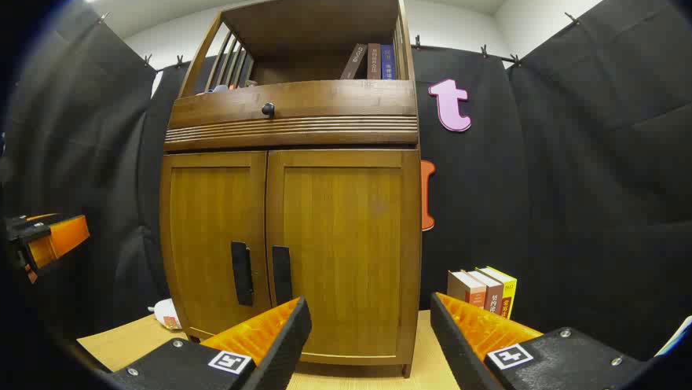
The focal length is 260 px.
(1) The black vertical handle @ <242, 274> and pixel <509, 34>: which is further from the camera?
Solution: pixel <509, 34>
(2) The brown wooden shoe cabinet @ <294, 128> and pixel <475, 261>: which is further from the camera?
Solution: pixel <475, 261>
(3) Pixel <319, 200> and pixel <342, 38>: which is further from the camera?
Solution: pixel <342, 38>
(4) Pixel <364, 254> and pixel <486, 134>: which is further from the camera?
Solution: pixel <486, 134>
(5) Give me the depth of pixel <542, 35>. Measure in inches.
Solution: about 39.2 inches
(6) How far would I have to move to get from the black vertical handle @ <242, 274> to the brown wooden shoe cabinet @ <294, 128> in a straight line, in inches?
Solution: about 13.4 inches
